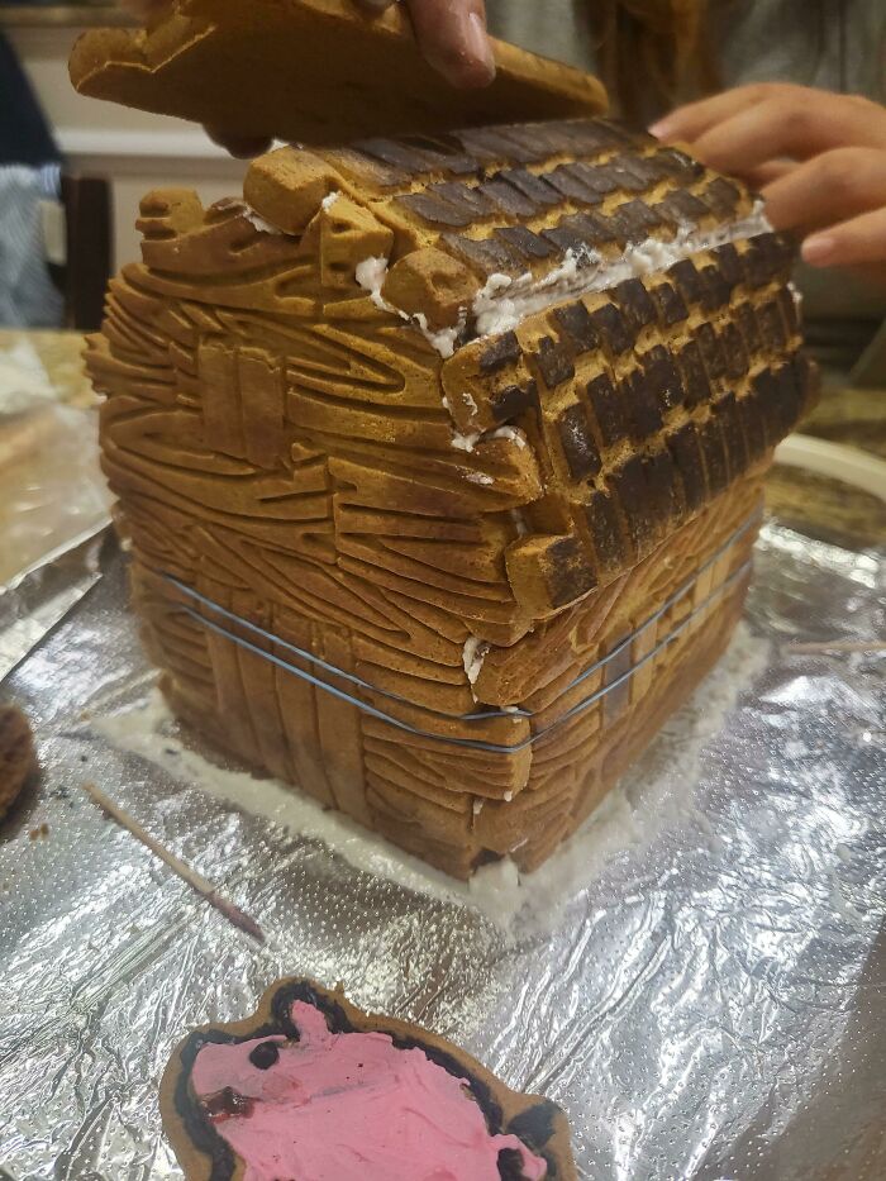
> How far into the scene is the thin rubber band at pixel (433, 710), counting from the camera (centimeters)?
38.0 cm
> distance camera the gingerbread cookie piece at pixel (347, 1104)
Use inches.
14.2 in
